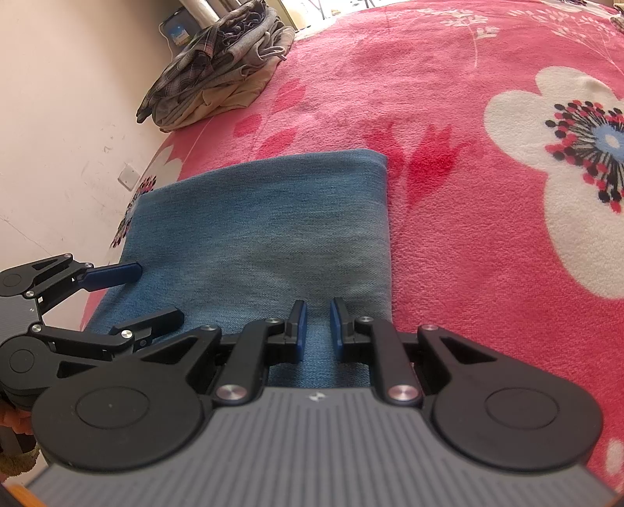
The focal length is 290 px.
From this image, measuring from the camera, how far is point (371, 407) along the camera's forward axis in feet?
0.181

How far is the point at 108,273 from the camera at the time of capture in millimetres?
205

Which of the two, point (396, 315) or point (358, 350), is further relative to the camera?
point (396, 315)

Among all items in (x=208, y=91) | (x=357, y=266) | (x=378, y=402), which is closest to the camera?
(x=378, y=402)

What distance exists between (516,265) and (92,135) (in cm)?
139.9

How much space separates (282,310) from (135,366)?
3.93 inches

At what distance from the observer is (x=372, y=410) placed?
2.13 inches

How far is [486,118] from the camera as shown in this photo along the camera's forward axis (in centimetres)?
19.9

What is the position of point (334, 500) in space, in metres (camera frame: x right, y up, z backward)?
(0.002, -0.037, -0.033)

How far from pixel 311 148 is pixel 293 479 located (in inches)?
10.41

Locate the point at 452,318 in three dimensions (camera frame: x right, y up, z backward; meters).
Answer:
(0.072, -0.035, -0.144)

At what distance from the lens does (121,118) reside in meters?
0.990

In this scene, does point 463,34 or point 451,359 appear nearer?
point 451,359

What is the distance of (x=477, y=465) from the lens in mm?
36

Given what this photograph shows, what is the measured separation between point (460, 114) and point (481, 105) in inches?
0.99

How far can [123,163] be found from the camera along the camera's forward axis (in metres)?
1.073

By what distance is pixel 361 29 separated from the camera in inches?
15.02

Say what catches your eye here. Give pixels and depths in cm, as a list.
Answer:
- folded blue denim garment (264, 226): 18.2 cm
- red flowered blanket (468, 116): 20.8 cm
